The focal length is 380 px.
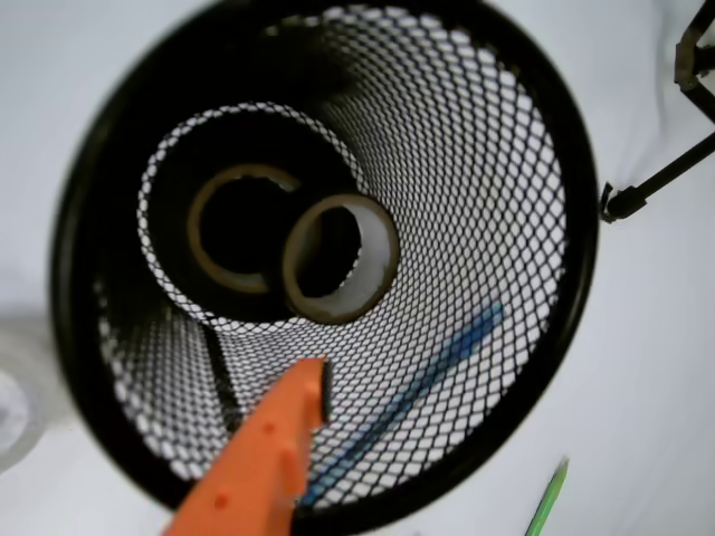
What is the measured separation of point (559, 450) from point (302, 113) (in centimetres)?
30.8

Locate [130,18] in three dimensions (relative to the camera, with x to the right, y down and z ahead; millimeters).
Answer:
(-75, -81, 118)

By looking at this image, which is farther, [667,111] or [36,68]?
[667,111]

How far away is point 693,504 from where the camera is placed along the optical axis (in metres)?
0.471

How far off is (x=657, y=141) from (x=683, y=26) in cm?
8.4

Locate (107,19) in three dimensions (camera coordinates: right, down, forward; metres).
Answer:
(-0.081, -0.079, 0.116)

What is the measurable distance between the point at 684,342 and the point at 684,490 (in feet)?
0.735

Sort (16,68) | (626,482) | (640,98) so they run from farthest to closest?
(626,482) → (640,98) → (16,68)

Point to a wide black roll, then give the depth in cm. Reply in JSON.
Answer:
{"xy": [285, 201], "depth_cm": 14.1}

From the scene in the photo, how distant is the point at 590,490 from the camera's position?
340 mm

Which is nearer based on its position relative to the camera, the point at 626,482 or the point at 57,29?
the point at 57,29

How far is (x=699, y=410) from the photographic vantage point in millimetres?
424

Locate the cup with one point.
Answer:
(536, 168)

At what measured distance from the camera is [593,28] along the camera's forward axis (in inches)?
8.81

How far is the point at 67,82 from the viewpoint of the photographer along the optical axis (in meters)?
0.114

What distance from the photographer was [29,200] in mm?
116

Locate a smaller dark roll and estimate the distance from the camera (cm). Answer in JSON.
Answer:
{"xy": [341, 259], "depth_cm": 15.2}

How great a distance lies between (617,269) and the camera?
28.6 centimetres

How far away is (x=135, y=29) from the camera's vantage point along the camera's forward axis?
0.393 ft
